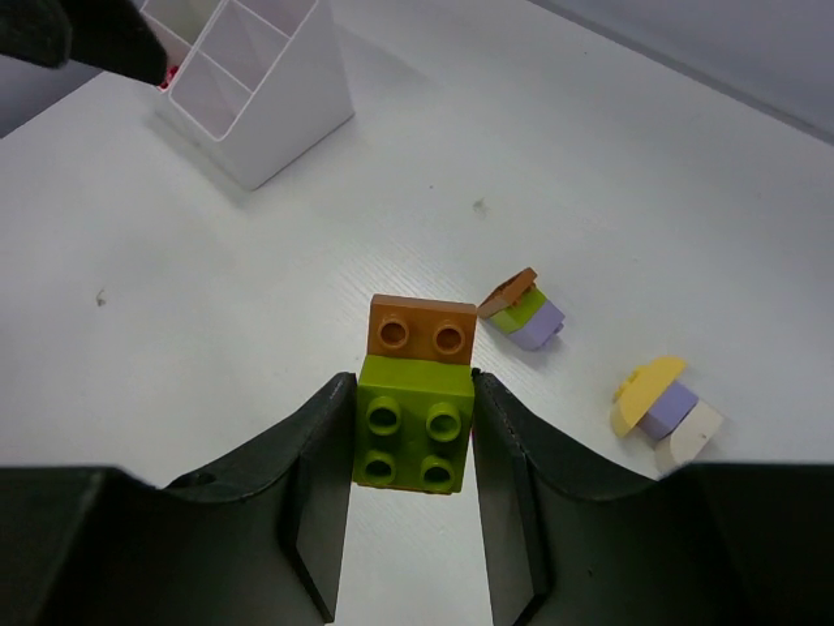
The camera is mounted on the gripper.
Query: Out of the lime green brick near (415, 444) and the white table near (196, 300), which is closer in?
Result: the lime green brick
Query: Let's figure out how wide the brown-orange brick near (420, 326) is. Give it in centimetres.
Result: 1.7 cm
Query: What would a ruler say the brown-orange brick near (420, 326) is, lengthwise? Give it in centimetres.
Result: 3.0 cm
